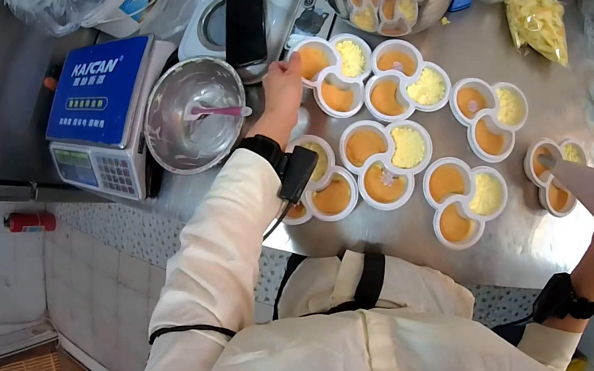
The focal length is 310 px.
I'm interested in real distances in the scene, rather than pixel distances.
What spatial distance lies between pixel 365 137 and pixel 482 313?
3.691 ft

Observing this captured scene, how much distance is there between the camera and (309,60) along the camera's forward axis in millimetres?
477

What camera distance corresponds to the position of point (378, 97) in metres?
0.48

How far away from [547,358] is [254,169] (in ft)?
1.45

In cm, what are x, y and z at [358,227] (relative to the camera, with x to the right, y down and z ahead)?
(10.2, 7.0, 50.6)

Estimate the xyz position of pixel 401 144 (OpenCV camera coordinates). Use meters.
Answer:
(0.164, -0.064, 0.468)

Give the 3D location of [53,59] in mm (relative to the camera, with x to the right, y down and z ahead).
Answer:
(-665, -327, 590)

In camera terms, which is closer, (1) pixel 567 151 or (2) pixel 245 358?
(2) pixel 245 358

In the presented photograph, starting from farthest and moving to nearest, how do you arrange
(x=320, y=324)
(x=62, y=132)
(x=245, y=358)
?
(x=62, y=132)
(x=320, y=324)
(x=245, y=358)

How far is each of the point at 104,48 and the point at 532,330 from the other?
933 mm

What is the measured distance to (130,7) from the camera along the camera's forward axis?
55.2 centimetres

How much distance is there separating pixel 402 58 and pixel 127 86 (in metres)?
0.50

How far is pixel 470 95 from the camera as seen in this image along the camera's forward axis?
45.7cm

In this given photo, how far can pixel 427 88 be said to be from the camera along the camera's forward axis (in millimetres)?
454

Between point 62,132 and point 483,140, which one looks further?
point 62,132

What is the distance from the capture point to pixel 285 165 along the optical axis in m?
0.38

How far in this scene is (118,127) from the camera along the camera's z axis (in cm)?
49.0

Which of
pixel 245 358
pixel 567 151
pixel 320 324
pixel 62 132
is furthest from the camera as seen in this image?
pixel 62 132

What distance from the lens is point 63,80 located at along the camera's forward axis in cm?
55.3

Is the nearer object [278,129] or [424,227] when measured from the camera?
[278,129]

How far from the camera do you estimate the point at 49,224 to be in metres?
1.66

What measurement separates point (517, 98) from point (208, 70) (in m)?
0.56

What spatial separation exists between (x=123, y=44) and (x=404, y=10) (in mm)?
530
